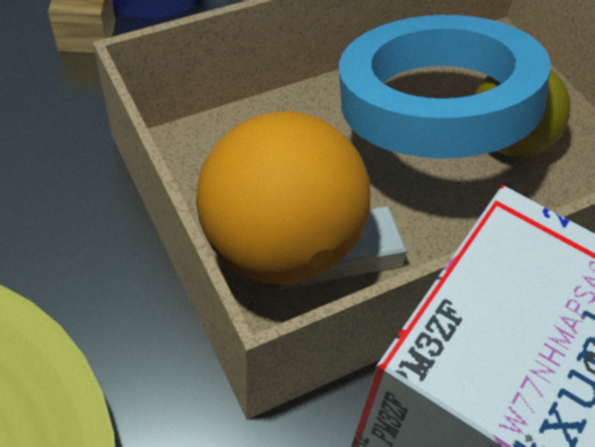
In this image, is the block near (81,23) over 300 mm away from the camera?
Yes
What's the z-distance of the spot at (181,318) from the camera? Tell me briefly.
397 mm from the camera.
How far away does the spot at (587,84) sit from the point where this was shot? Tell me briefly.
500 mm or so.
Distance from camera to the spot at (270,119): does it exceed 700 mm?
No
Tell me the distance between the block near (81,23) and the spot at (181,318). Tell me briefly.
roughly 216 mm
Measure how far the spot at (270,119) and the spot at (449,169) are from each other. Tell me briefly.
That's roughly 159 mm.
